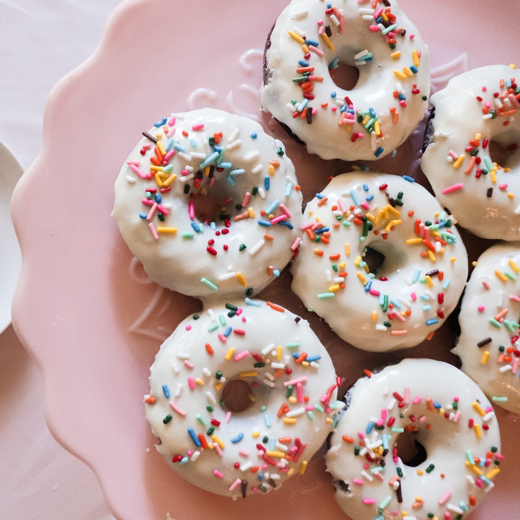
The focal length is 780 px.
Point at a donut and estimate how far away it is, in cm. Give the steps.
Position in the image: (254, 400)
Endpoints: (192, 482), (292, 314)
Apparent size = sqrt((292 - 192)**2 + (482 - 314)**2) = 196 px
True size ~ 7.6 cm
Depth = focal length * true size / apparent size = 780 * 7.6 / 196 = 30.2 cm
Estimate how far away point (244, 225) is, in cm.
31.0
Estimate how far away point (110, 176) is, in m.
0.316
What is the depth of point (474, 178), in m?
0.329
